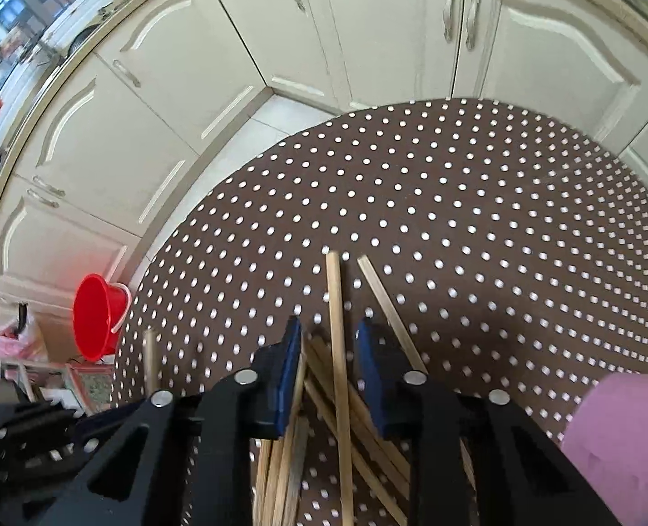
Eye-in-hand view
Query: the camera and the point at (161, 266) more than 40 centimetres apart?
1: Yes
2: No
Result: 2
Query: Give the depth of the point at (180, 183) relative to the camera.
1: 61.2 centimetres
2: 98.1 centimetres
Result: 2
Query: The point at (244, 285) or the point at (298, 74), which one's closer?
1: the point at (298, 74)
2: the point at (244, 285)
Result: 2
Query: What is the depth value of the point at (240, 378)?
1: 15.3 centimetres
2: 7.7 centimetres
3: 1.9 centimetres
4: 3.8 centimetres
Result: 2
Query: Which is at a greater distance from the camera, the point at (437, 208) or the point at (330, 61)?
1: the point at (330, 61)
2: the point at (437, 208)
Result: 1
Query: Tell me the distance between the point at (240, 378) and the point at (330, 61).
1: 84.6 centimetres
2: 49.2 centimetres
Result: 1
